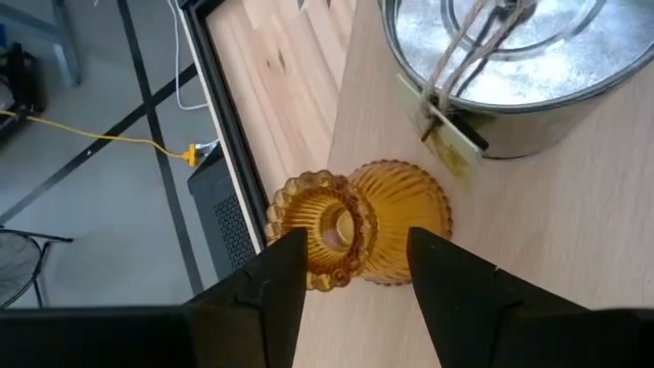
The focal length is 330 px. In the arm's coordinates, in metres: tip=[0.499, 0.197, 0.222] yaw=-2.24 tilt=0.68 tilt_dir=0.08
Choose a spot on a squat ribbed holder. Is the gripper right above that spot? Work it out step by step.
Squat ribbed holder: pixel (360, 224)
Spot straight below the gripper: (360, 244)
Offset right in the picture ≈ 0.000 m
Offset up in the picture ≈ 0.006 m
Picture right, in the arm's axes = (cos(yaw), sin(yaw)) = (cos(-2.24), sin(-2.24)) = (-0.620, -0.784)
Picture up, in the arm's axes = (-sin(yaw), cos(yaw)) = (0.784, -0.620)
Move = offset right · picture right + offset up · picture up = 0.000 · (-0.620, -0.784) + 0.006 · (0.784, -0.620) = (0.005, -0.004) m
New position = tip + move = (0.499, 0.197) + (0.005, -0.004) = (0.504, 0.193) m
Length of the move = √(0.005² + (-0.004)²) = 0.006 m
Lined up (within 0.02 m)? 0.006 < 0.02, so yes
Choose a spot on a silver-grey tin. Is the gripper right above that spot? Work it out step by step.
Silver-grey tin: pixel (501, 61)
Spot straight below the gripper: (360, 244)
Offset right in the picture ≈ 0.045 m
Offset up in the picture ≈ 0.051 m
Picture right, in the arm's axes = (cos(yaw), sin(yaw)) = (cos(-2.24), sin(-2.24)) = (-0.620, -0.784)
Picture up, in the arm's axes = (-sin(yaw), cos(yaw)) = (0.784, -0.620)
Move = offset right · picture right + offset up · picture up = 0.045 · (-0.620, -0.784) + 0.051 · (0.784, -0.620) = (0.012, -0.067) m
New position = tip + move = (0.499, 0.197) + (0.012, -0.067) = (0.511, 0.130) m
Length of the move = √(0.012² + (-0.067)²) = 0.068 m
Lined up (within 0.02 m)? 0.068 ≥ 0.02, so no
